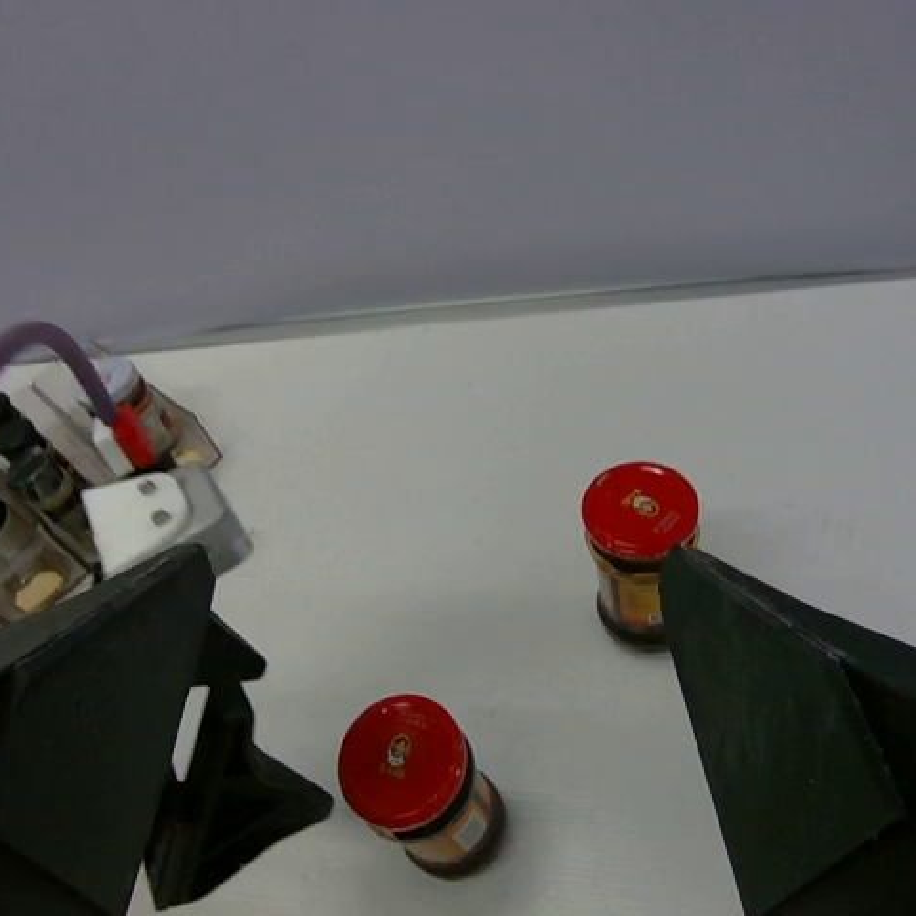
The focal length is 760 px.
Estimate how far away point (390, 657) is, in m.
0.56
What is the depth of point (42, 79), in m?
0.67
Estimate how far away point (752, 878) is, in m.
0.10
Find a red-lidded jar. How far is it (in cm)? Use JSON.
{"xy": [413, 783], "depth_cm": 36.0}
